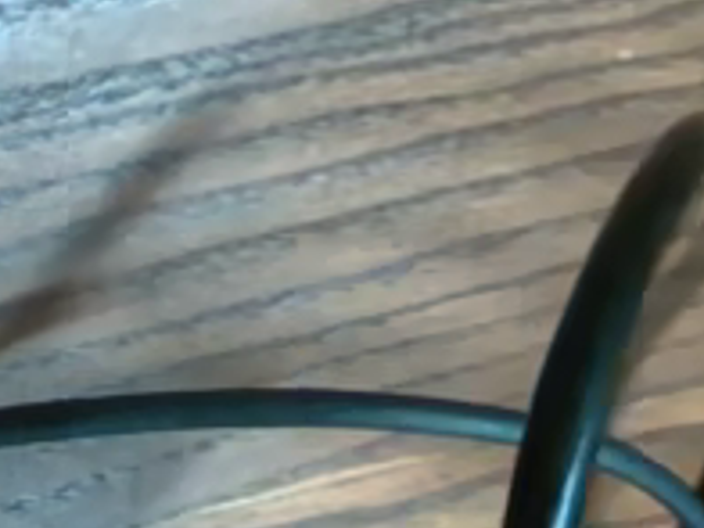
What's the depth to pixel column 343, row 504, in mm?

Roughly 157 millimetres.

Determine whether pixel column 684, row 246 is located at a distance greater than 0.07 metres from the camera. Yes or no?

Yes.

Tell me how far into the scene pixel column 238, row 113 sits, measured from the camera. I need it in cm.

Roughly 13.6 centimetres.

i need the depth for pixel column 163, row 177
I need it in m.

Roughly 0.134 metres.

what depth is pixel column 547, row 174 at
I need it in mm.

Roughly 158 millimetres.

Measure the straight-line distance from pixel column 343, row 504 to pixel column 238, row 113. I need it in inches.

Roughly 2.1 inches.

